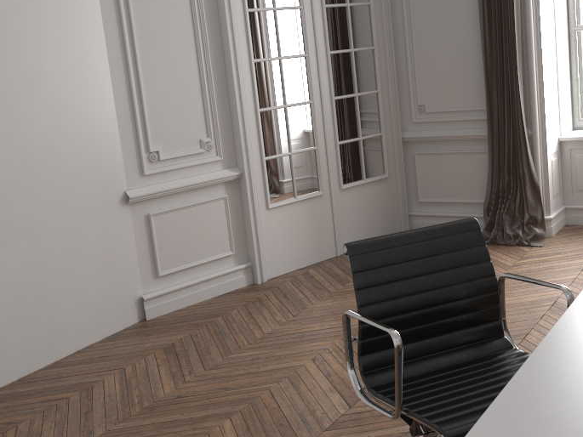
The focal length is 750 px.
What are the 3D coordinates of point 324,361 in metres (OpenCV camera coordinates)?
(0.16, 0.71, 3.76)

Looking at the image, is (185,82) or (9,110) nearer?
(9,110)

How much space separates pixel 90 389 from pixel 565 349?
260 cm

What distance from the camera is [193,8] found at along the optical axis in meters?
4.71

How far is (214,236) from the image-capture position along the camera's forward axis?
4.99 m

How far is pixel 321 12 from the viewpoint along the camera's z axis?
534cm

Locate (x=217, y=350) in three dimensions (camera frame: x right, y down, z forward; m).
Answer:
(-0.40, 0.71, 4.06)

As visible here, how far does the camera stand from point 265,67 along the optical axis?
16.6 ft

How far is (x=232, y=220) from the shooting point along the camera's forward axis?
16.7 feet

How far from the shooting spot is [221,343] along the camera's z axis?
13.6 ft

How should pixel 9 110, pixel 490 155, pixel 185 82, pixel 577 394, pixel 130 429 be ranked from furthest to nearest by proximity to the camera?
1. pixel 490 155
2. pixel 185 82
3. pixel 9 110
4. pixel 130 429
5. pixel 577 394

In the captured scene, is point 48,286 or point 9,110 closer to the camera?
point 9,110

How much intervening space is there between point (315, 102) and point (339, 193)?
2.34 ft

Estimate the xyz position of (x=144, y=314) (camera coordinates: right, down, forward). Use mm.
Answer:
(-916, 599, 4711)

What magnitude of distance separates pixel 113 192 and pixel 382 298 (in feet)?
8.47

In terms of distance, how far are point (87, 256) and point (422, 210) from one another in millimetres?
2884

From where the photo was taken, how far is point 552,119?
553cm

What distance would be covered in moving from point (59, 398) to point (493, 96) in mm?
3603

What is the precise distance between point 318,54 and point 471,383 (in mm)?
3603

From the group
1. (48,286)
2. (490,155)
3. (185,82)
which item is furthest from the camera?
(490,155)

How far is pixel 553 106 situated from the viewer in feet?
18.2

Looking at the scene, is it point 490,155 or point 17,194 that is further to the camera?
point 490,155

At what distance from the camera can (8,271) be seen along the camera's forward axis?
390 cm
